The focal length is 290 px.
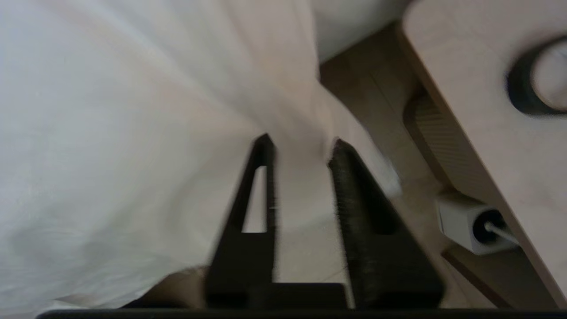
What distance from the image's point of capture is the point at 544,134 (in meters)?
0.248

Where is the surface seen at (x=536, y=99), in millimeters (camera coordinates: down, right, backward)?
(-50, 202, -227)

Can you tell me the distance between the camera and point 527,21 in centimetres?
23.0

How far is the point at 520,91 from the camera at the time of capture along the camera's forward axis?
23.1cm

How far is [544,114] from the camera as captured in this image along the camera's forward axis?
23.5 cm

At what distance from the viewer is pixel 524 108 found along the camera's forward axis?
23.8 centimetres

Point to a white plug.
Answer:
(465, 222)

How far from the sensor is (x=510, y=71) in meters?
0.239

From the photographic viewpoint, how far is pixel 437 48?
23.6 cm

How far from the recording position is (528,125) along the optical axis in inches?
9.76

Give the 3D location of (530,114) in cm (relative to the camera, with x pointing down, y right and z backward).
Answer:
(-3.9, 21.0, -24.1)
